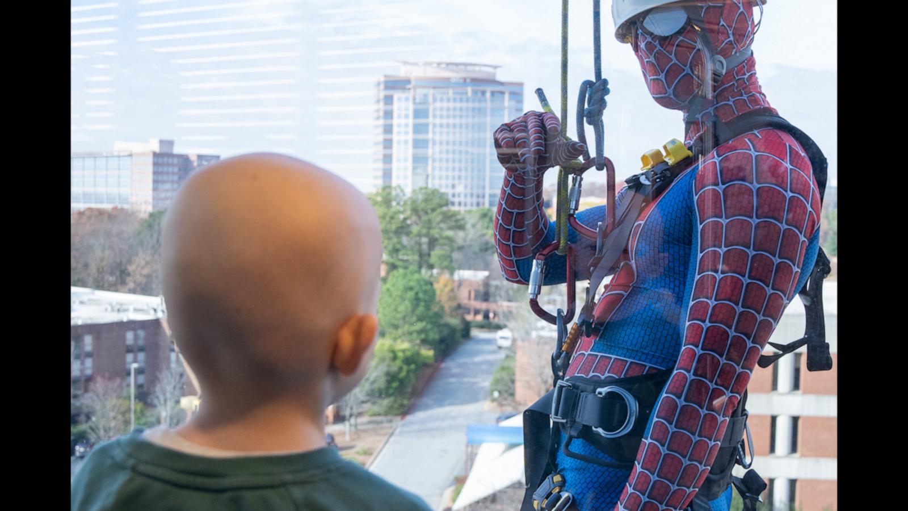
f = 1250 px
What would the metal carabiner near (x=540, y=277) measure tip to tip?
0.1 m.
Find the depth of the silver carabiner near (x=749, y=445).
1.6 m.
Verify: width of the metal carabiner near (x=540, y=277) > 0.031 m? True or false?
True.
